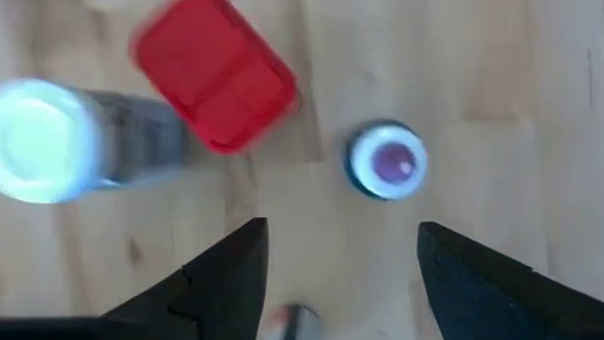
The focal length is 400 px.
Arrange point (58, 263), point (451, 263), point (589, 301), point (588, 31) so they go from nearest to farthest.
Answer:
point (589, 301), point (451, 263), point (588, 31), point (58, 263)

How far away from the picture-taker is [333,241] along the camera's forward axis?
25.0cm

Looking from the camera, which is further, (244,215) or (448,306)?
(244,215)

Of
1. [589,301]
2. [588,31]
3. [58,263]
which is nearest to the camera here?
[589,301]

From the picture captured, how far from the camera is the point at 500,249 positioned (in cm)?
24.5

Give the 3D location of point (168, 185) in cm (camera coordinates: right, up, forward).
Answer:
(-8.4, -1.0, 25.1)

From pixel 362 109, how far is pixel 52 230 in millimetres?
212

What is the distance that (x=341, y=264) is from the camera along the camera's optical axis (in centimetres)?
25.1

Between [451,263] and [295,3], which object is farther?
[295,3]

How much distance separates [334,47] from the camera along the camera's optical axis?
239 mm

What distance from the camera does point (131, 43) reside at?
0.244 m

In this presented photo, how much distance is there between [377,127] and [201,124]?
0.116 meters

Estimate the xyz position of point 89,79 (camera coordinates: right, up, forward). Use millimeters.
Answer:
(-132, 56, 247)

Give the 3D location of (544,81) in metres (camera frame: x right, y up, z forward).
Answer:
(0.146, 0.053, 0.235)

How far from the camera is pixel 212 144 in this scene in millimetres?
167

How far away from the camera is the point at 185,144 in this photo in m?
0.246

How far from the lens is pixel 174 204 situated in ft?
0.826

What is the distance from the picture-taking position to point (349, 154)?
24.4 centimetres

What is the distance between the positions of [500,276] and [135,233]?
23.3cm

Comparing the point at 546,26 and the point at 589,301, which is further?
the point at 546,26

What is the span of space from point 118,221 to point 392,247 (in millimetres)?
174

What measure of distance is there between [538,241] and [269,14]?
0.711 feet

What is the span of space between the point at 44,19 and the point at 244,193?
0.164m
